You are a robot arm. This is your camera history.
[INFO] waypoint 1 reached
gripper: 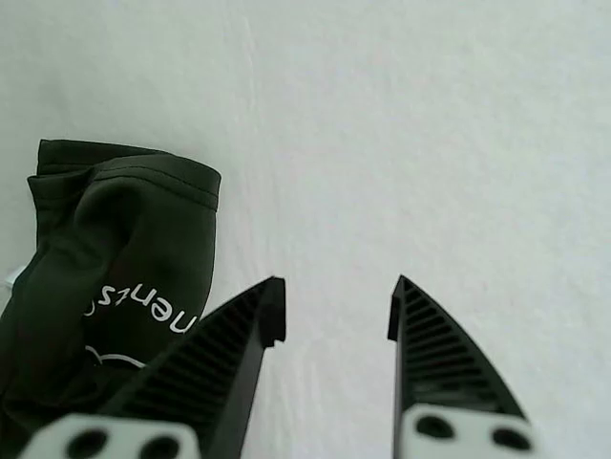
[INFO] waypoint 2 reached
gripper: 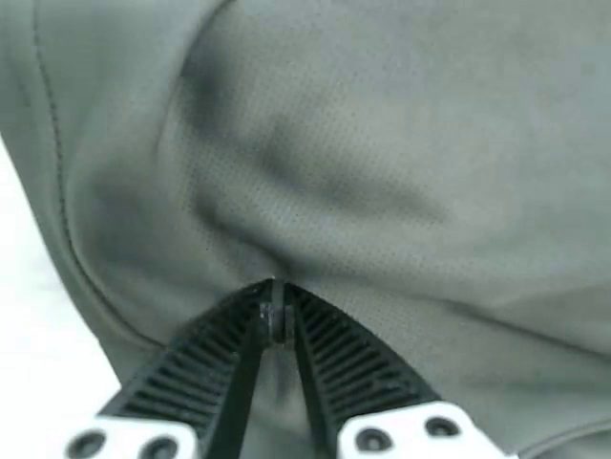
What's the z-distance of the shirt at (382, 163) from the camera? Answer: Roughly 107mm.
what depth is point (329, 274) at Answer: Close to 121mm.
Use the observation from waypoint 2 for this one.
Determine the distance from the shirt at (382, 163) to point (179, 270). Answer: Roughly 62mm.
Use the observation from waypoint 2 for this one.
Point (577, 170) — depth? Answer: Maybe 120mm.
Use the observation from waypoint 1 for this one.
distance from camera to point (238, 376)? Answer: About 94mm.
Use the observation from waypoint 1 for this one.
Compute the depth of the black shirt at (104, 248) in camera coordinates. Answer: Approximately 211mm.
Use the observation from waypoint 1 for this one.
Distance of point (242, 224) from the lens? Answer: 237mm from the camera.
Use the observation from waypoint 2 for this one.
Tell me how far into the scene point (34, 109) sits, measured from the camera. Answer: 108mm, roughly.
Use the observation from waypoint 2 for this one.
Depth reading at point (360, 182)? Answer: That's 108mm.
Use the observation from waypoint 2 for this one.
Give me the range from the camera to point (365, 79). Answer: Approximately 103mm.
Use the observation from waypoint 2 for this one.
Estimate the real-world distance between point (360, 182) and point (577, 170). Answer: Around 63mm, point to point.
